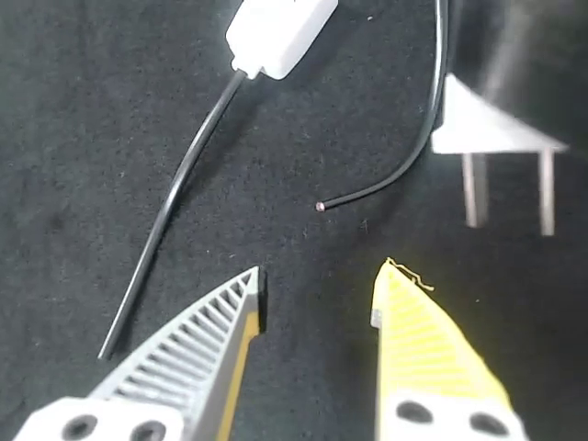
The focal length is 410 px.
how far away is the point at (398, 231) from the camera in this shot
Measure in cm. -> It's about 16 centimetres away.
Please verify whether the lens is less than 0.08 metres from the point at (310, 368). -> No.
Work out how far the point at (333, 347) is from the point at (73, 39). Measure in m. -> I get 0.20 metres.
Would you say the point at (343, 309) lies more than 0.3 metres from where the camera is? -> No.
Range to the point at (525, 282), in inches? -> Estimated at 6 inches.
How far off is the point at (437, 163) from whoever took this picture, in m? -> About 0.16 metres.
